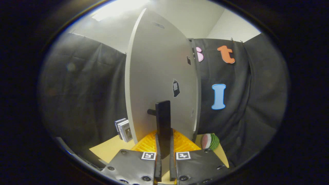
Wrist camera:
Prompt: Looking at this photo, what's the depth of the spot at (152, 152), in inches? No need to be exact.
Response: 3 inches

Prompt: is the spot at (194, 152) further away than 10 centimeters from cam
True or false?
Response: false

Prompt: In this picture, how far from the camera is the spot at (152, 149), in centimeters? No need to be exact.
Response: 8 centimeters

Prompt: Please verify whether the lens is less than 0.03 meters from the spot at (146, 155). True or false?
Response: false

